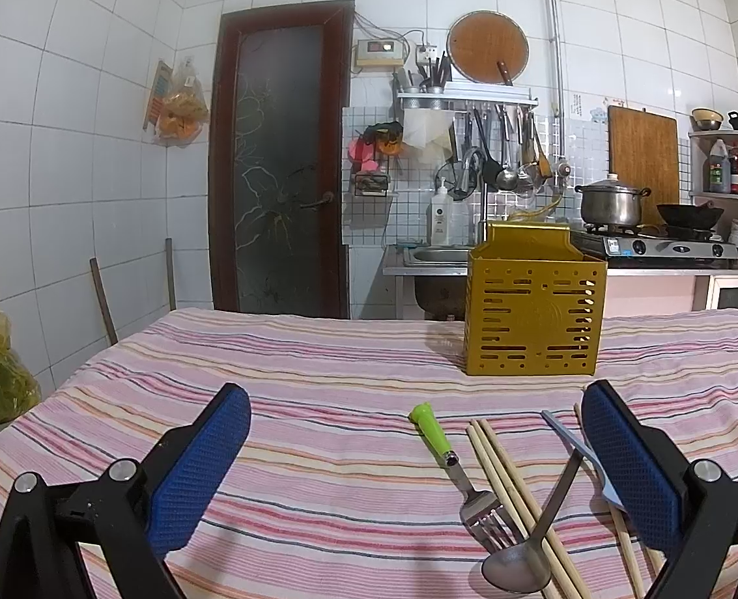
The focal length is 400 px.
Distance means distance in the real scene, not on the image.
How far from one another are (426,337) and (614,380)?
25.0cm

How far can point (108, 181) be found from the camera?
1275 mm

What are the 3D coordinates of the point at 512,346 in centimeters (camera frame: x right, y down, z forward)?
(15.4, 5.2, 41.5)

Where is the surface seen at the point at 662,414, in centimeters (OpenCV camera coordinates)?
(26.6, 11.2, 28.8)

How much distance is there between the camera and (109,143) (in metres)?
1.246

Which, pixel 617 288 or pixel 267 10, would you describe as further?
pixel 267 10

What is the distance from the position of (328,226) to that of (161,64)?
1.144 metres

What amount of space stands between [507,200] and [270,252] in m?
1.061

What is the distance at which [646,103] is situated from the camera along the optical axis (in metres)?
1.456

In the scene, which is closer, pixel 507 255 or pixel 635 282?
pixel 507 255

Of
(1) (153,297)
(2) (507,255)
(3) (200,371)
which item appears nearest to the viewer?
(3) (200,371)

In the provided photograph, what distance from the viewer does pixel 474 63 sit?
1.479 metres

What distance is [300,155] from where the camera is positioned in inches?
65.49

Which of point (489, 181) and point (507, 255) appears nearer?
point (507, 255)

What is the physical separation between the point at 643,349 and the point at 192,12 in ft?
7.338

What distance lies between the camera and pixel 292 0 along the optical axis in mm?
1476

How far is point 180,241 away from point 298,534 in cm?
184.1

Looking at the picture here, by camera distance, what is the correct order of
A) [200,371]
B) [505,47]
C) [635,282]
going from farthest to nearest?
[505,47] > [635,282] > [200,371]

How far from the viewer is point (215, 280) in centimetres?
181.2

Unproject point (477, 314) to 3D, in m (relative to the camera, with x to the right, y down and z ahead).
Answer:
(0.113, 0.017, 0.413)

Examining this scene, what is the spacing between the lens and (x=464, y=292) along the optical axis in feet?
4.036

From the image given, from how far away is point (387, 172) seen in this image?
1.613m

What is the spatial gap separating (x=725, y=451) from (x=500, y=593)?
0.229 meters
